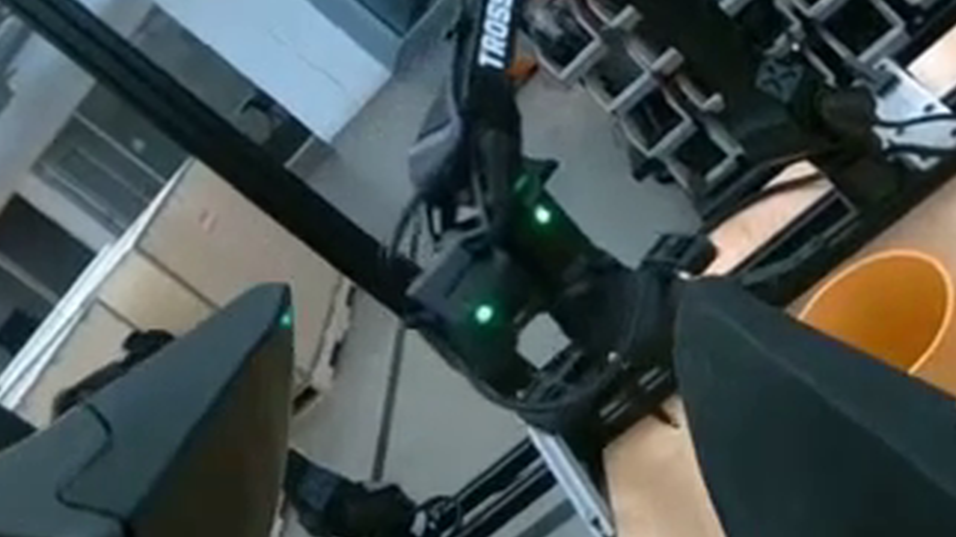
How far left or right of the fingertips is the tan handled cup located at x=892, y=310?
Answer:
The side offset from the fingertips to the tan handled cup located at x=892, y=310 works out to 21.8 centimeters right.
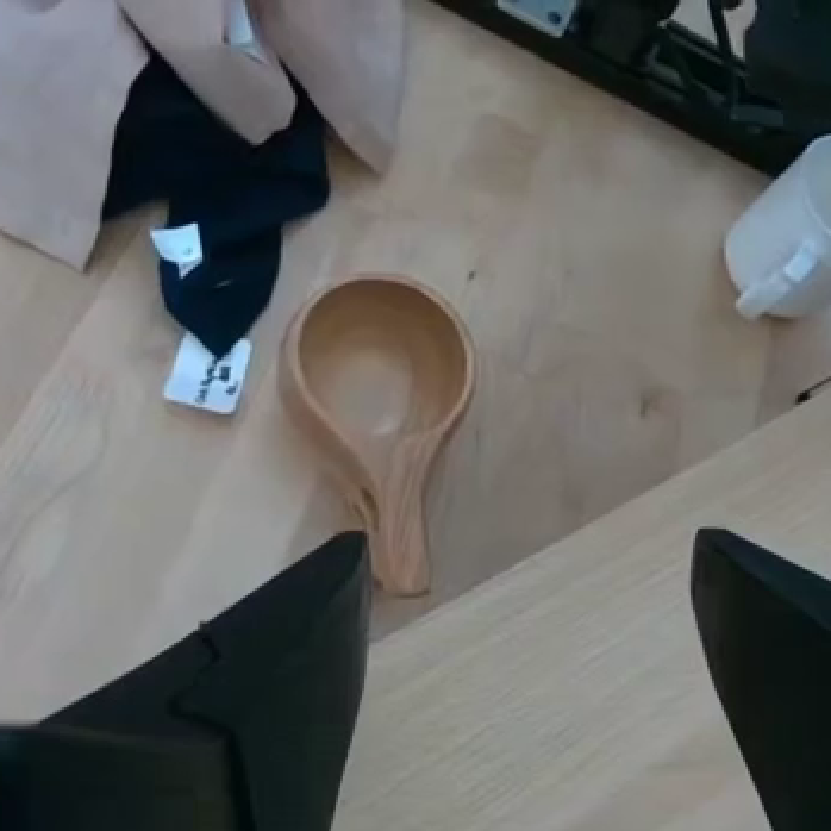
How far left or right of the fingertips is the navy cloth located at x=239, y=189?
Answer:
The side offset from the fingertips to the navy cloth located at x=239, y=189 works out to 13.3 centimeters left.
